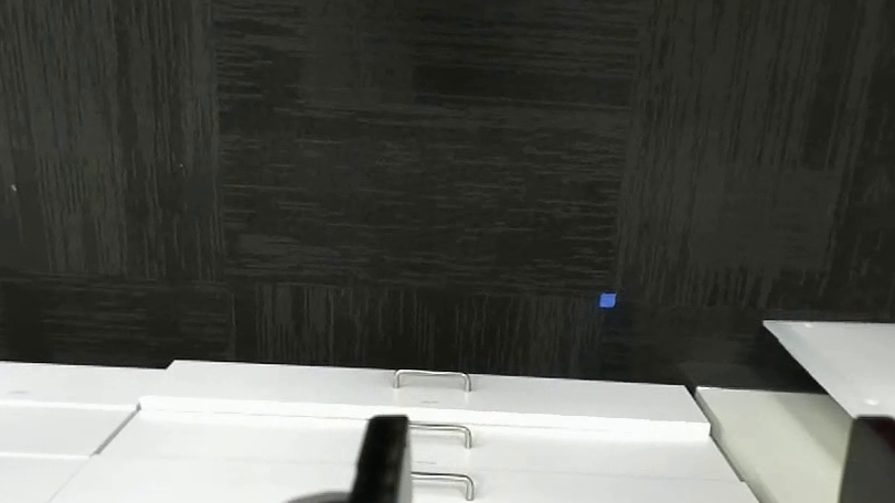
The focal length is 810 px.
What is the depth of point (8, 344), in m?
1.348
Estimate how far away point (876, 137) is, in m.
1.246
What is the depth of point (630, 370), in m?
1.366
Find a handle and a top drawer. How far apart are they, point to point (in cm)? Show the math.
Handle: pixel (402, 373), depth ≈ 122.0 cm
Top drawer: pixel (205, 387), depth ≈ 114.1 cm
Gap across the image ≈ 27.0 cm
Depth gap = 122.0 - 114.1 = 7.9 cm
Total distance = √(gap across the image² + depth gap²) = √(27.0² + 7.9²) = 28.1 cm
